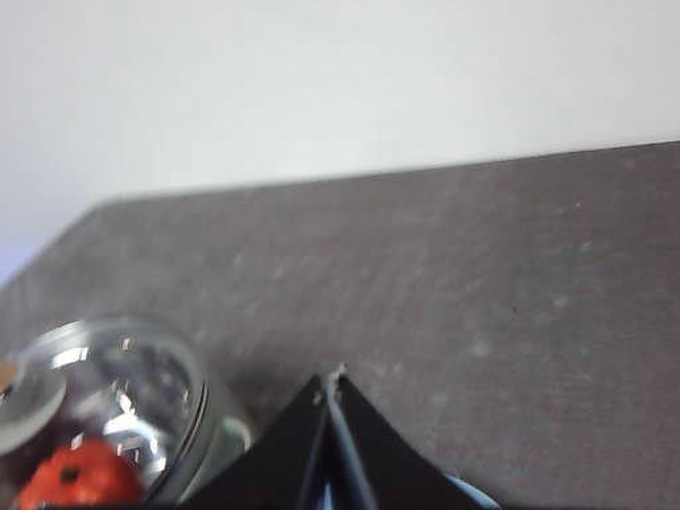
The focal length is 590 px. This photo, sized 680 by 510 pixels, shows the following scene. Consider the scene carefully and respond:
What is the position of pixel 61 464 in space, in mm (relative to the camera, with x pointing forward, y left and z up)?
(409, 194, -146)

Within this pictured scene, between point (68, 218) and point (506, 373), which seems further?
point (68, 218)

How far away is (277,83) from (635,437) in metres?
0.618

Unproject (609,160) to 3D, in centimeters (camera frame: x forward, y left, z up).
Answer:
(69.8, -30.9, 10.8)

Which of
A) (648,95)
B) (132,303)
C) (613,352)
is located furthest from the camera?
(132,303)

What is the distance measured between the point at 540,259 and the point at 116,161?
74.2 cm

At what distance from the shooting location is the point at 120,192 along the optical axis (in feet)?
3.501

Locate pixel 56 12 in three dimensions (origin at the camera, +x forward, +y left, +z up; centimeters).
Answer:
(86.8, 41.0, 35.0)

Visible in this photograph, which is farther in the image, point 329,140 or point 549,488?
point 329,140

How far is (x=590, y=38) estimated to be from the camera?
2.153 feet

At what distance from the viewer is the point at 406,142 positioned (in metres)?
0.814

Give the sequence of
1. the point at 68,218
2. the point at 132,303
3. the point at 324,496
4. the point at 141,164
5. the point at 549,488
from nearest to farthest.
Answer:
1. the point at 324,496
2. the point at 549,488
3. the point at 132,303
4. the point at 141,164
5. the point at 68,218

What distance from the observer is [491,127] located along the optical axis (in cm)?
75.8

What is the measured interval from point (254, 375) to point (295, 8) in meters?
0.456

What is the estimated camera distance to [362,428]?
101 mm

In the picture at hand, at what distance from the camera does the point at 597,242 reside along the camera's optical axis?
0.591m

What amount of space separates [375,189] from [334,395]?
2.327ft

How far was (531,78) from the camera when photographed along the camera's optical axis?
70.4 cm

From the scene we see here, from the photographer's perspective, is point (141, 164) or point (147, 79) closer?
point (147, 79)

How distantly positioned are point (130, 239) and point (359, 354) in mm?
513

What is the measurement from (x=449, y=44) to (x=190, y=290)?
433 mm

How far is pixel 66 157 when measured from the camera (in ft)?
3.467

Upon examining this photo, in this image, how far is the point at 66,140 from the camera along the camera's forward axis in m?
1.030
